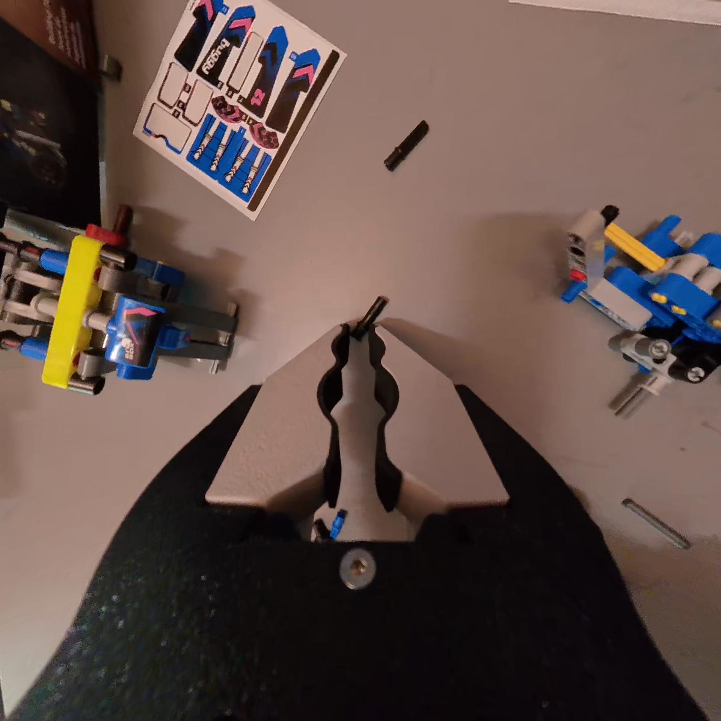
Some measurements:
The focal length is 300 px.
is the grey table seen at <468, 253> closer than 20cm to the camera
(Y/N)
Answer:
Y
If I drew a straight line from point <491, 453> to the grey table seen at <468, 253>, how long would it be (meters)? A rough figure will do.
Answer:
0.10m
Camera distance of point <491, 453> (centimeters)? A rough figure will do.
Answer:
7cm
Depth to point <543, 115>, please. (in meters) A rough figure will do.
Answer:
0.13m
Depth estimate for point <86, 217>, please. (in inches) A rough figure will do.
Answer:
6in
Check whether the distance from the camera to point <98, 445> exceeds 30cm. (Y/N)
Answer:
N
